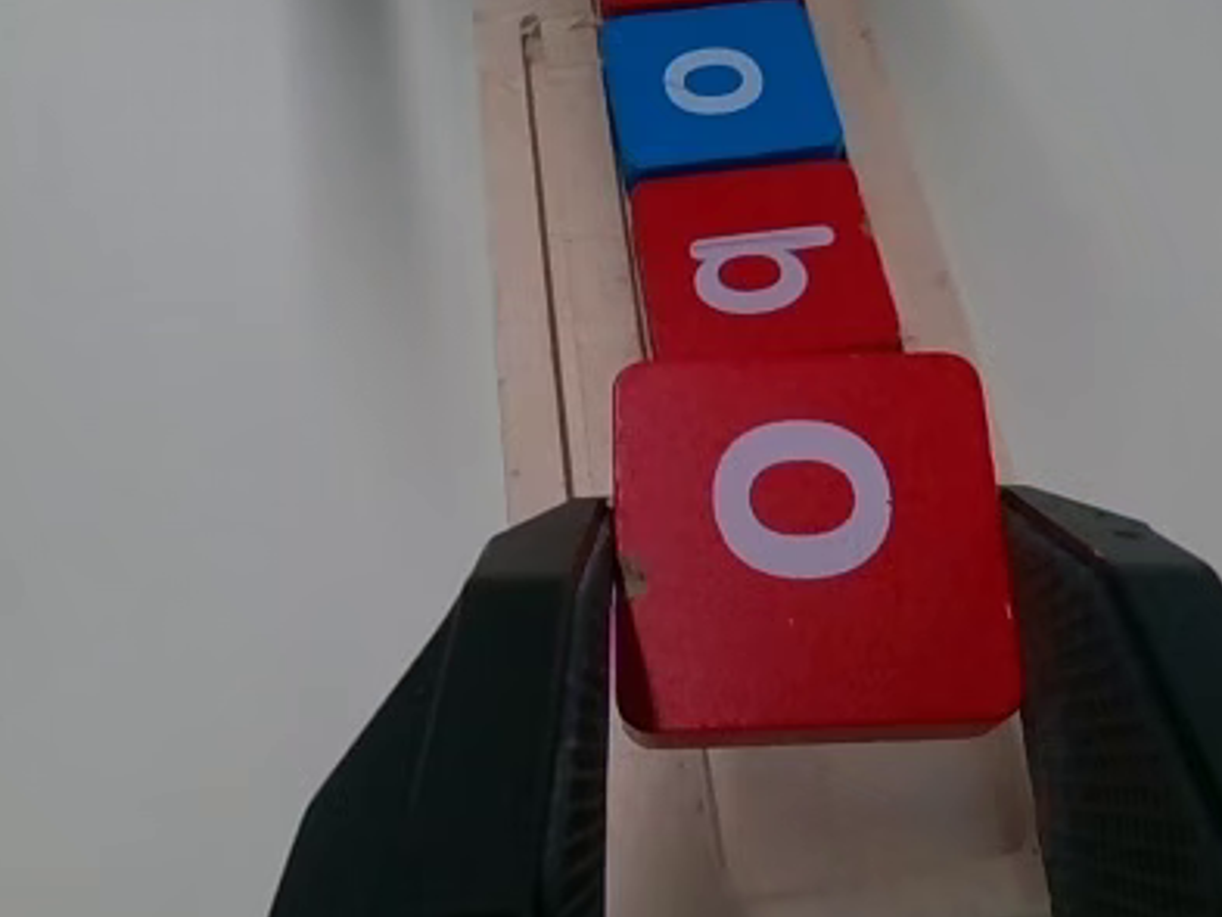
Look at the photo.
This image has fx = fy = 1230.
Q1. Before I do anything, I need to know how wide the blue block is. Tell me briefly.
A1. Around 0.031 metres across.

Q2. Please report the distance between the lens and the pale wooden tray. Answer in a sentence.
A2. The depth is 0.130 metres.

